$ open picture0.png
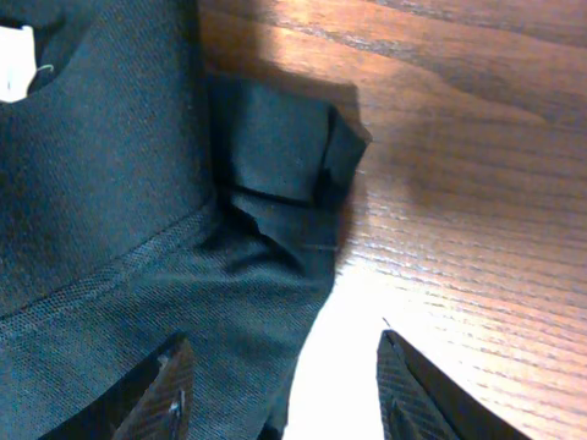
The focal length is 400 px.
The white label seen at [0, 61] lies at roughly 159 millimeters from the camera.
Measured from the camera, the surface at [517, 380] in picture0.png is 134 millimeters away.
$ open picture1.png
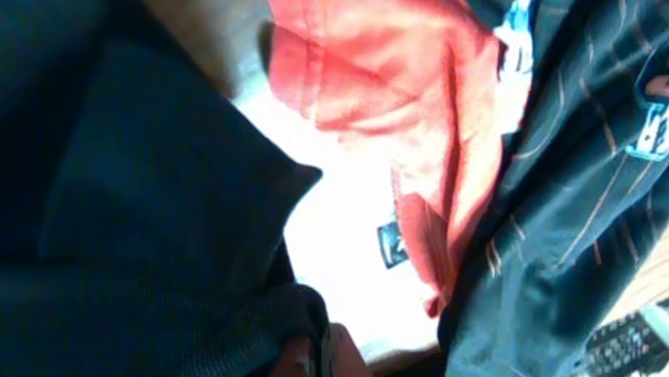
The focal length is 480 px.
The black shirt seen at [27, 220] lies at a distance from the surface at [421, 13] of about 148 millimeters.
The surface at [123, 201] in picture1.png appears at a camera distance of 146 millimeters.
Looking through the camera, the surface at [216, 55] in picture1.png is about 163 millimeters away.
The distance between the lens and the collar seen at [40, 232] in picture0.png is 123 millimeters.
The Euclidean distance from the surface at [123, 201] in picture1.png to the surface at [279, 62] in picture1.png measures 68 millimeters.
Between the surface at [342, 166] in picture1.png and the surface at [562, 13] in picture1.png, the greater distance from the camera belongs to the surface at [342, 166] in picture1.png.
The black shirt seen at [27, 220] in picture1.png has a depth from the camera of 160 millimeters.
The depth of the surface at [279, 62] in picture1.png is 161 millimeters.
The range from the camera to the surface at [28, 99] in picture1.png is 153 millimeters.
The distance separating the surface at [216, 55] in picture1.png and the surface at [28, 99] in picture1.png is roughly 64 millimeters.
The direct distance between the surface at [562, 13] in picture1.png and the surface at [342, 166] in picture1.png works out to 97 millimeters.
